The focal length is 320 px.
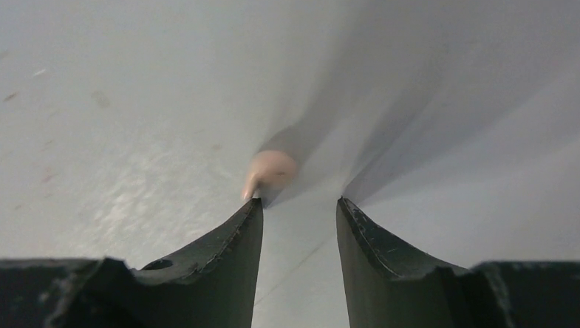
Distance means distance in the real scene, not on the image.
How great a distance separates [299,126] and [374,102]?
0.031m

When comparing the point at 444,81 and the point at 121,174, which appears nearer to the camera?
the point at 444,81

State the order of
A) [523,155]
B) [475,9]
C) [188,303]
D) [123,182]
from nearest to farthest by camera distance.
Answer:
[188,303]
[475,9]
[523,155]
[123,182]

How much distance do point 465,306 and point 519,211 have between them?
13.6 cm

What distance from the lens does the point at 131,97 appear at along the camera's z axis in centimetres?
12.9

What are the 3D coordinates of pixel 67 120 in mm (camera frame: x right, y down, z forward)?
(-94, -18, 136)

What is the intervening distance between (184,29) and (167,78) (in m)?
0.020

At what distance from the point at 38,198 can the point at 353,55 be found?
16.4 centimetres

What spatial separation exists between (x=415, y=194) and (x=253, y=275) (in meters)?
0.080

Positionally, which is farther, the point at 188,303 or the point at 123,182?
the point at 123,182

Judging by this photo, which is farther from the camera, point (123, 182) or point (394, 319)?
point (123, 182)

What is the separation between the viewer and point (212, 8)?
4.33 inches

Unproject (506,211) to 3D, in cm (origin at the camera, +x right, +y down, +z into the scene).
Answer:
(10.2, 2.3, 14.5)

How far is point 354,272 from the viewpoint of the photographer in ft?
0.320

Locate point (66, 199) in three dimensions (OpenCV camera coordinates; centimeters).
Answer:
(-11.0, 1.7, 15.8)

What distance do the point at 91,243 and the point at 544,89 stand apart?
22.3cm

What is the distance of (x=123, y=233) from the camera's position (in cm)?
16.8

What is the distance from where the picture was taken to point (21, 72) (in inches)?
4.98

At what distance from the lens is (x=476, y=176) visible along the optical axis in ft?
0.449

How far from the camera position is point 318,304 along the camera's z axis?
18.9cm

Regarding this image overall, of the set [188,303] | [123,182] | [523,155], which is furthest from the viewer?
[123,182]

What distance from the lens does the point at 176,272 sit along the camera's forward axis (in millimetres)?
64

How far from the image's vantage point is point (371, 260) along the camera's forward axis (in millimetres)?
77
